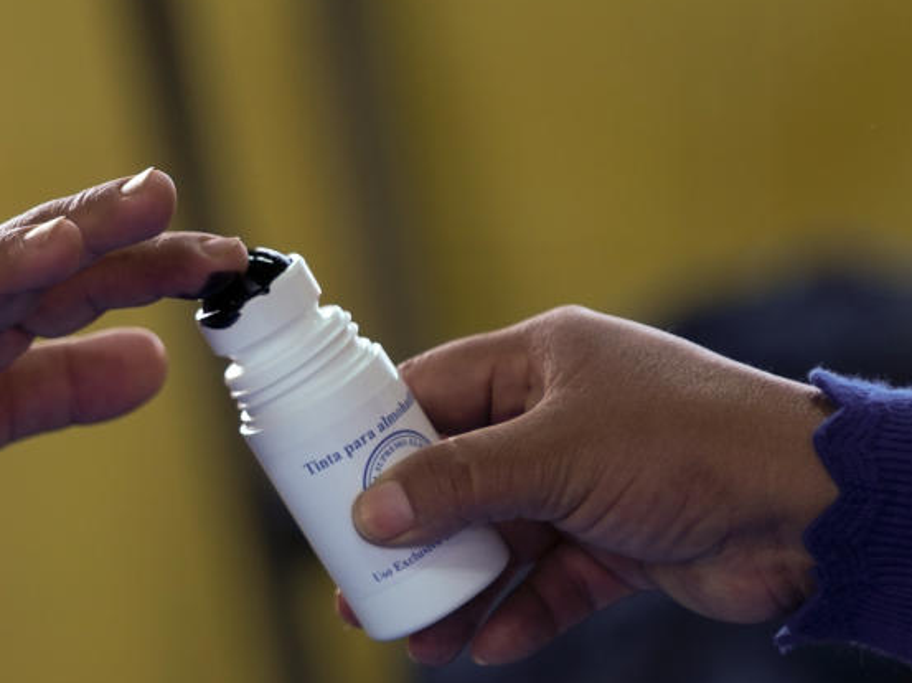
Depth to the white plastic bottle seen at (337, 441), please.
22.7in.
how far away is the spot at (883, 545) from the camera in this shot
23.9in.
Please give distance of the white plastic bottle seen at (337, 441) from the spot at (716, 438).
3.9in.
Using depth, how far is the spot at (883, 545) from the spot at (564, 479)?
3.0in.
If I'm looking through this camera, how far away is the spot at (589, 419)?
23.9in.
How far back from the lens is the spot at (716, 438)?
24.0in.
